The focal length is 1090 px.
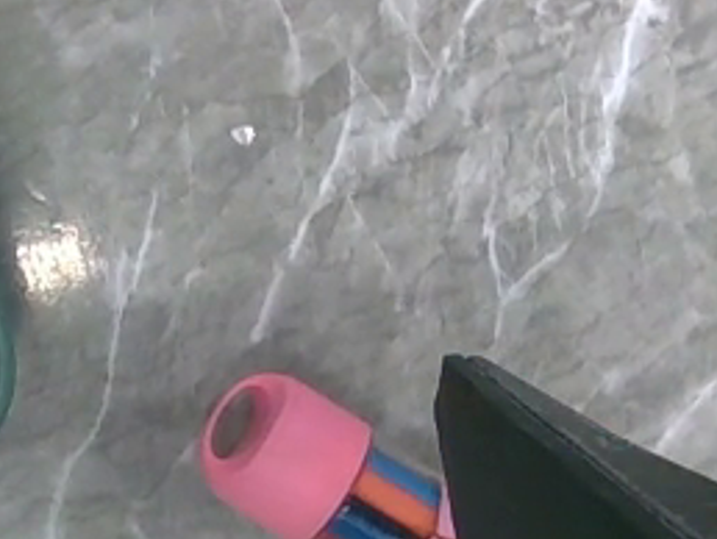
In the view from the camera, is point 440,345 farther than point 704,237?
No

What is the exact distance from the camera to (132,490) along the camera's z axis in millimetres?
337

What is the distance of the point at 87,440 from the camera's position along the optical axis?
33.4 centimetres

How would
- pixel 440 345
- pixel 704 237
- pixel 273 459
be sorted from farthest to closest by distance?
pixel 704 237
pixel 440 345
pixel 273 459

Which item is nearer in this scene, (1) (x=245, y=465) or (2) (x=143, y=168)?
(1) (x=245, y=465)

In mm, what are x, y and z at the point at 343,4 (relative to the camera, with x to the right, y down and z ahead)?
(-6, -87, 361)

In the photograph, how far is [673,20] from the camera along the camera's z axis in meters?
0.390

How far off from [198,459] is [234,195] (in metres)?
0.085

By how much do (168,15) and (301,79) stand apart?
1.89 inches

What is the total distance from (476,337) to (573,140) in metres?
0.074

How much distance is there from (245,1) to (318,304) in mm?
101

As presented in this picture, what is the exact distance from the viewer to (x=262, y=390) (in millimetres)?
324

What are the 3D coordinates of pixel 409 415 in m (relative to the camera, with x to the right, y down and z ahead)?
(0.015, 0.047, 0.361)

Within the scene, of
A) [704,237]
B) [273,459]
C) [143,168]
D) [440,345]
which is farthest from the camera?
[704,237]

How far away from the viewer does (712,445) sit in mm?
387

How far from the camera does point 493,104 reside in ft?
1.221

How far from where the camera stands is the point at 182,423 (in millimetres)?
342

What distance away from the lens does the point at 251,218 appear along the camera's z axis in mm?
350

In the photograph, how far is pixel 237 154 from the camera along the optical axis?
350 millimetres

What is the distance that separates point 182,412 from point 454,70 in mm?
143

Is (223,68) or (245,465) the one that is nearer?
(245,465)

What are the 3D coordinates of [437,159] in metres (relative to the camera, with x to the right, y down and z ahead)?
(0.025, -0.036, 0.367)

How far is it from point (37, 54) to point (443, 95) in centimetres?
13.3
